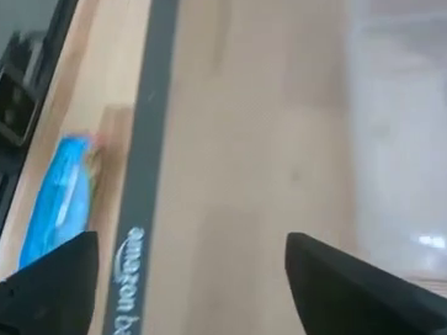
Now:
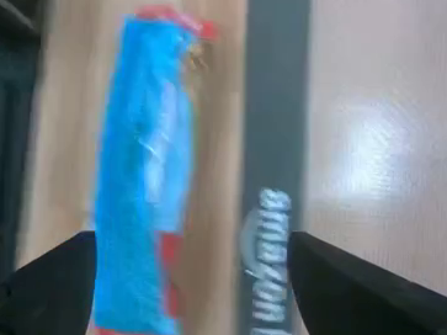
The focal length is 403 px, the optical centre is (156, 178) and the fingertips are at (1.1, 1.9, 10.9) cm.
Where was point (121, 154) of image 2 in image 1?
[47, 200]
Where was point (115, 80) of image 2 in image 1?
[52, 164]
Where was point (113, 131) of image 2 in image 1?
[45, 189]
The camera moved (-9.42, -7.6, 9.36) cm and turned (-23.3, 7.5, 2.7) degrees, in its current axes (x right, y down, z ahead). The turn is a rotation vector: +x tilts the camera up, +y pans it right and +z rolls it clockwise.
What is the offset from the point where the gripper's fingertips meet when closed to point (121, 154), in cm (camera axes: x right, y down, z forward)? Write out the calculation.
Match in image 1: (47, 200)
Lens distortion: small
Without the rotation = (47, 200) rotated by (23.3, -7.5, -2.7) degrees = (-25, 34)
Shift in x = -25 - 121 = -146 px
Pixels from centre = -25 - 156 = -181 px
Depth = (focal length * move right - pixels from centre * move ahead) / shift = (403 * (-9.42) - (-181) * 9.36) / (-146) = (-3796.26 - (-1694.16)) / (-146) = -2102.1 / (-146) = 14.4 cm
Right of the camera = (x - centre x) * depth / focal length = (121 - 156) * 14.4 / 403 = -1.3 cm
Down from the camera = (y - centre y) * depth / focal length = (154 - 178) * 14.4 / 403 = -0.9 cm
From the fingertips = (right, down, depth) - fingertips = (-1.3, -0.9, 14.4) - (1.1, 1.9, 10.9) = (-2.4, -2.8, 3.5) cm
Between the fingers? no
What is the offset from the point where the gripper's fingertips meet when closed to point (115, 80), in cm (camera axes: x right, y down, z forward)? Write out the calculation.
Match in image 1: (52, 164)
Lens distortion: small
Without the rotation = (52, 164) rotated by (23.3, -7.5, -2.7) degrees = (-27, -10)
Shift in x = -27 - 115 = -142 px
Pixels from centre = -27 - 156 = -183 px
Depth = (focal length * move right - pixels from centre * move ahead) / shift = (403 * (-9.42) - (-183) * 9.36) / (-142) = (-3796.26 - (-1712.88)) / (-142) = -2083.38 / (-142) = 14.7 cm
Right of the camera = (x - centre x) * depth / focal length = (115 - 156) * 14.7 / 403 = -1.5 cm
Down from the camera = (y - centre y) * depth / focal length = (80 - 178) * 14.7 / 403 = -3.6 cm
From the fingertips = (right, down, depth) - fingertips = (-1.5, -3.6, 14.7) - (1.1, 1.9, 10.9) = (-2.6, -5.5, 3.8) cm
Between the fingers? no
